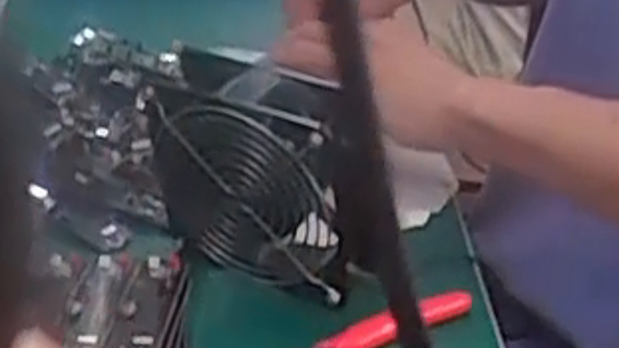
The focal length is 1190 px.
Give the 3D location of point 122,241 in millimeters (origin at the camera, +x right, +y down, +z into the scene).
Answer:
(-111, 40, 705)

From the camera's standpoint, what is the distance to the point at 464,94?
0.689 meters

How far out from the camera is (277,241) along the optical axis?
653 mm

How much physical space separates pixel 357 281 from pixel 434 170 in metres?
0.127

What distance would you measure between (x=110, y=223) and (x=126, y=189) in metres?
0.030

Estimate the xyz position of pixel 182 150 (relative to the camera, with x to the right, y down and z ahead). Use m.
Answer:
(-0.068, -0.013, 0.636)

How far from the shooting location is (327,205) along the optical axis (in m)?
0.632

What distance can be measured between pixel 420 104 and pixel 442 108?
0.051ft

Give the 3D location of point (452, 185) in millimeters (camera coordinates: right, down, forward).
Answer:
(92, 8, 771)

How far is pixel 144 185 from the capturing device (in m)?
0.740

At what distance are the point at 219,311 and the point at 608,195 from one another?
8.92 inches

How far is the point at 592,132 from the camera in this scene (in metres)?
0.623

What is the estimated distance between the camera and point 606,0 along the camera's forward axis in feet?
2.364

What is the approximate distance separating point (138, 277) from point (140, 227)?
5.06 inches

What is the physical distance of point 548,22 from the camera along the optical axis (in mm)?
732

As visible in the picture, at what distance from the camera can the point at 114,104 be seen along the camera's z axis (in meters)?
0.803

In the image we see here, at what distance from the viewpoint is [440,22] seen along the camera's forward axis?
150.6cm
